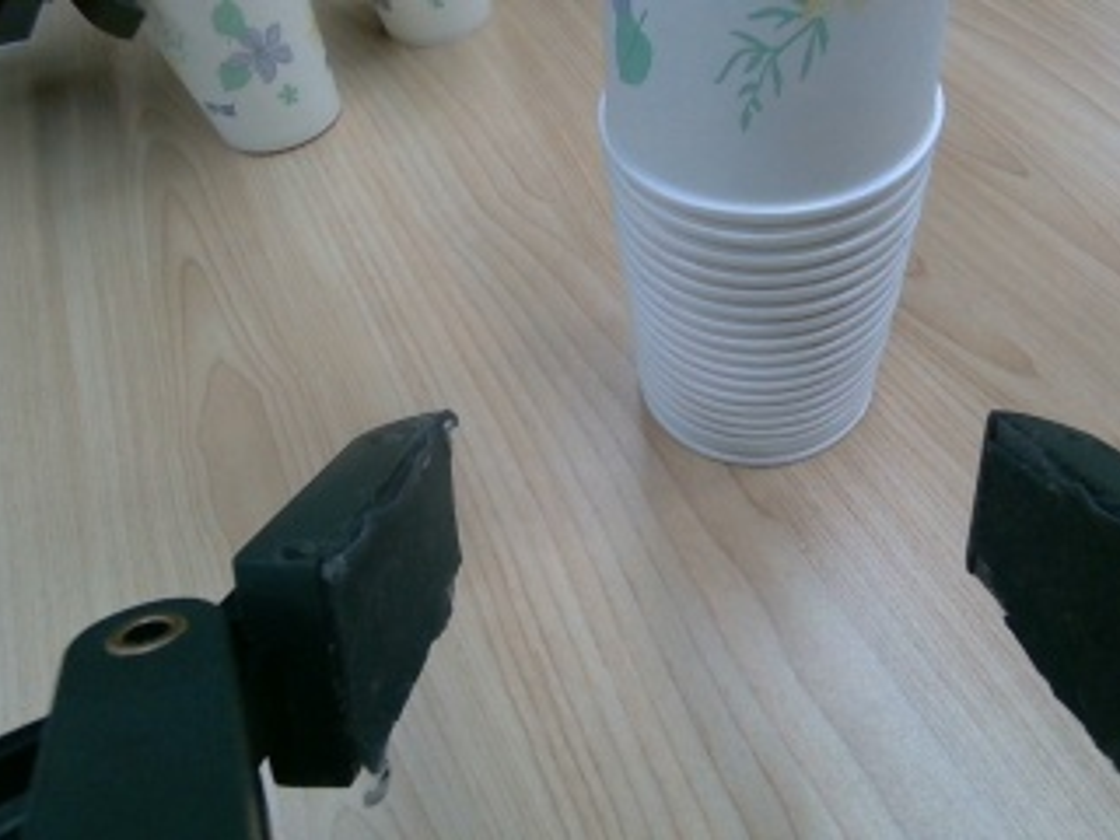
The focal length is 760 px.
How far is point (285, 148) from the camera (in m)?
0.32
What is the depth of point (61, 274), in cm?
29.3
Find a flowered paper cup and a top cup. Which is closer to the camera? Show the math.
Flowered paper cup: pixel (239, 43), depth: about 28.6 cm
Top cup: pixel (771, 96), depth: about 12.6 cm
Depths: 12.6 < 28.6
Answer: top cup
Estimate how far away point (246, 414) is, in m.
0.25
